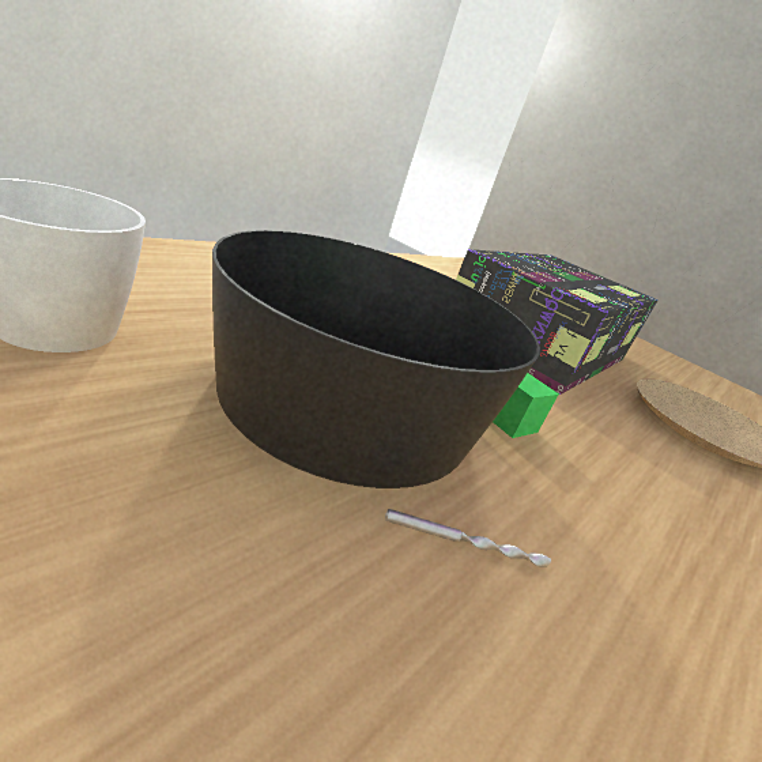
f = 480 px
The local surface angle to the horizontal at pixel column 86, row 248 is 86°.
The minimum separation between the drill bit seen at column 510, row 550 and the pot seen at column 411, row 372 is 1.7 centimetres.
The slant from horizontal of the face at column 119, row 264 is 84°.
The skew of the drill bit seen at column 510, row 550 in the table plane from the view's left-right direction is 5°.
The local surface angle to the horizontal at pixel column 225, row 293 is 83°.
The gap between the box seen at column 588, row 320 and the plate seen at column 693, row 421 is 3.7 centimetres.
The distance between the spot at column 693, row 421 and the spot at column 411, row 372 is 39.2 centimetres.
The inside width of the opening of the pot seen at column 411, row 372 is 18.0 centimetres.
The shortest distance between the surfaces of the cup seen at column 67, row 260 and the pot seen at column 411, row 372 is 4.1 centimetres.
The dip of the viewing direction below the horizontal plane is 26°.
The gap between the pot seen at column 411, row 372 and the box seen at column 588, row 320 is 11.1 centimetres.
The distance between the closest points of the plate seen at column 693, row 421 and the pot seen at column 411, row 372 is 20.1 centimetres.
